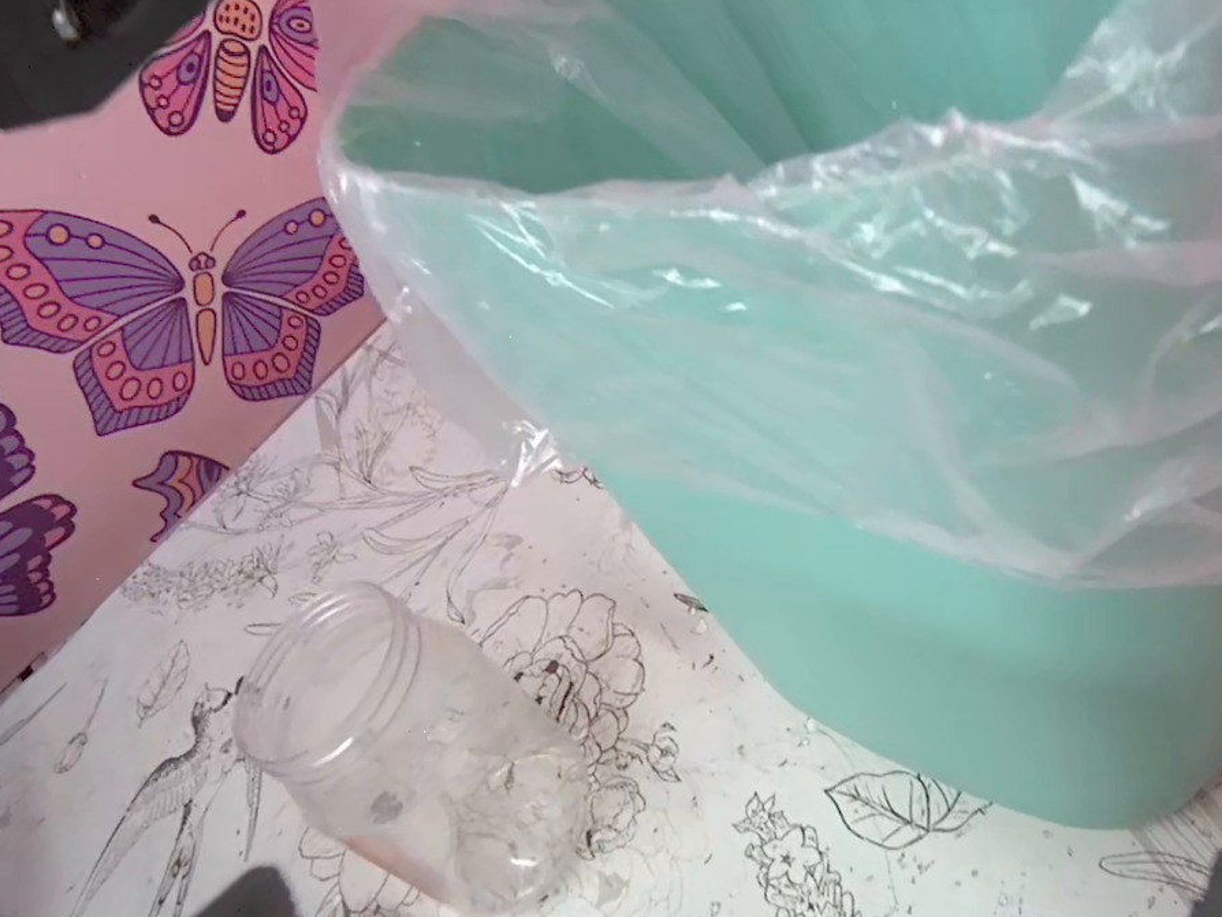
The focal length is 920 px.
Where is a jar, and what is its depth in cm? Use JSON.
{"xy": [420, 760], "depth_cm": 30.1}
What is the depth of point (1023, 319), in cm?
11.8
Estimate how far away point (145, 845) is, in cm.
45.9
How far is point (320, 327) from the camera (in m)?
0.759
